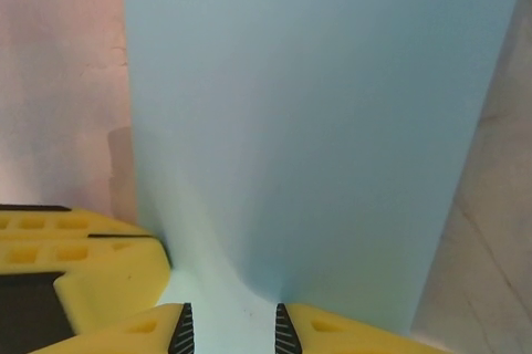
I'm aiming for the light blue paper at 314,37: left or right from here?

right

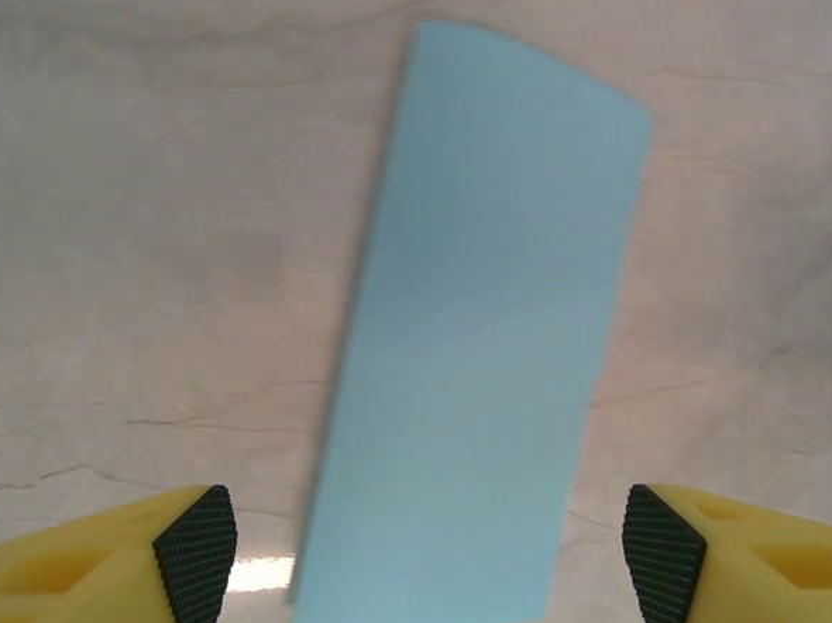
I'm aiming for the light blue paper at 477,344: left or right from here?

right

